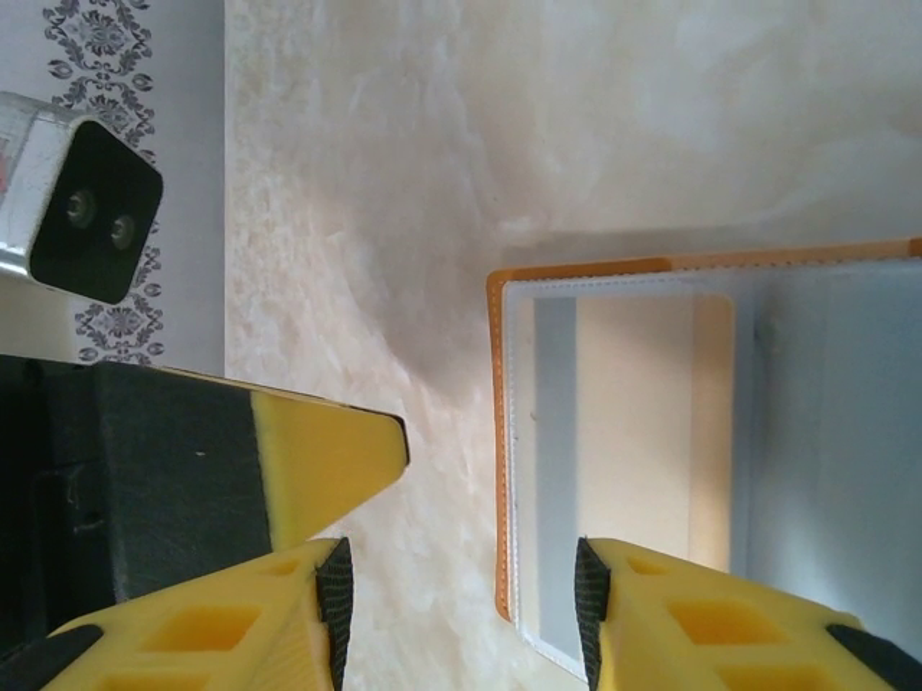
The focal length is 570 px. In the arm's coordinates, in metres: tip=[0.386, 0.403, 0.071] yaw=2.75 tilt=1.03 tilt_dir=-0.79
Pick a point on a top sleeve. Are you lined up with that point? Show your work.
Top sleeve: at (634, 432)
Spot straight below the gripper: (635, 509)
Error right in the picture ≈ 0.000 m
Error up in the picture ≈ 0.016 m
Picture right, in the arm's axes = (cos(yaw), sin(yaw)) = (cos(2.75), sin(2.75)) = (-0.924, 0.382)
Picture up, in the arm's axes = (-sin(yaw), cos(yaw)) = (-0.382, -0.924)
Move = error right · picture right + error up · picture up = 0.000 · (-0.924, 0.382) + 0.016 · (-0.382, -0.924) = (-0.006, -0.015) m
Target = tip + move = (0.386, 0.403) + (-0.006, -0.015) = (0.380, 0.388) m
Length of the move = √((-0.006)² + (-0.015)²) = 0.016 m
Lined up (within 0.02 m)? 0.016 < 0.02, so yes
